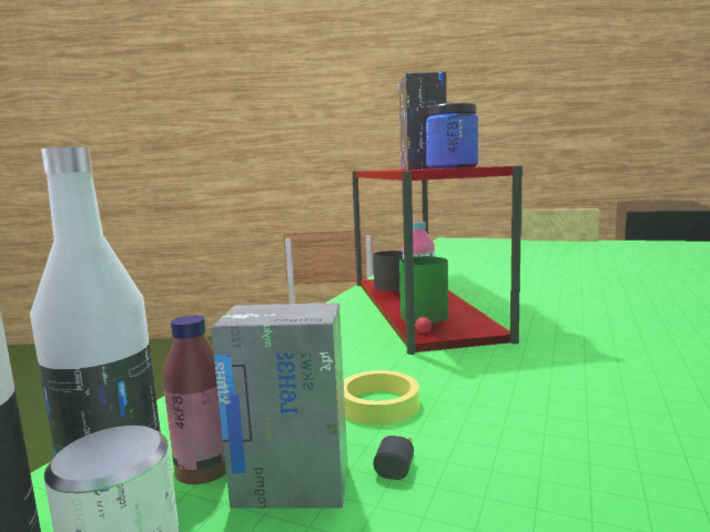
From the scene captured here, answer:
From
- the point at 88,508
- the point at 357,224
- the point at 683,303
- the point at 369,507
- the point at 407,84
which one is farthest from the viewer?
the point at 357,224

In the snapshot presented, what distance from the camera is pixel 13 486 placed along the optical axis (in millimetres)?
293

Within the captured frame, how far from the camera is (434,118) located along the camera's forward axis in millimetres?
784

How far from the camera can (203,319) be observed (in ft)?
1.504

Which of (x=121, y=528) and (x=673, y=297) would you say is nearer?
(x=121, y=528)

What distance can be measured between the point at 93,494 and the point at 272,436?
162 mm

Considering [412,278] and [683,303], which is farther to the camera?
[683,303]

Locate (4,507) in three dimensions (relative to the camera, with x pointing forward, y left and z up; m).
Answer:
(0.287, 0.199, -0.137)

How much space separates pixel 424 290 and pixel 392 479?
16.75 inches

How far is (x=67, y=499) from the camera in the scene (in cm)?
26.6

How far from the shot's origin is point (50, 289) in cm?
34.9

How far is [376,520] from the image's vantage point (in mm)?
404

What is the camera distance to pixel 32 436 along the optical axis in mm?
2289

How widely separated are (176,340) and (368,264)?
6.389 feet

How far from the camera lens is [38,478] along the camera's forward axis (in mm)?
482

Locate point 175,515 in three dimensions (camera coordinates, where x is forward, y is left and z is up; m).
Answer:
(0.310, 0.110, -0.154)

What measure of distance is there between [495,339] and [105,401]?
57.8 cm
